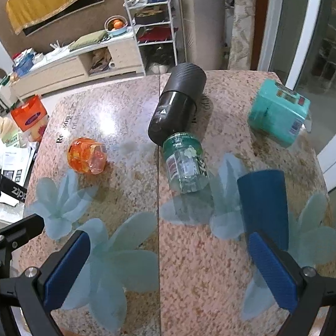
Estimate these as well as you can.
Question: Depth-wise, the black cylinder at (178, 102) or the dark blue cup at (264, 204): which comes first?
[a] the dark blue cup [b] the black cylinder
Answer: a

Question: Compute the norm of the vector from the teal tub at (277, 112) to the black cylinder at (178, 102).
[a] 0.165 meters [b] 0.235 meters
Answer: a

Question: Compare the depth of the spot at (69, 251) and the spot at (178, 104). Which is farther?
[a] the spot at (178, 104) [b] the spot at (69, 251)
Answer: a

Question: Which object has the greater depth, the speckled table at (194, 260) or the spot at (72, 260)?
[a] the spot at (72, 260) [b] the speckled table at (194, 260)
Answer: b

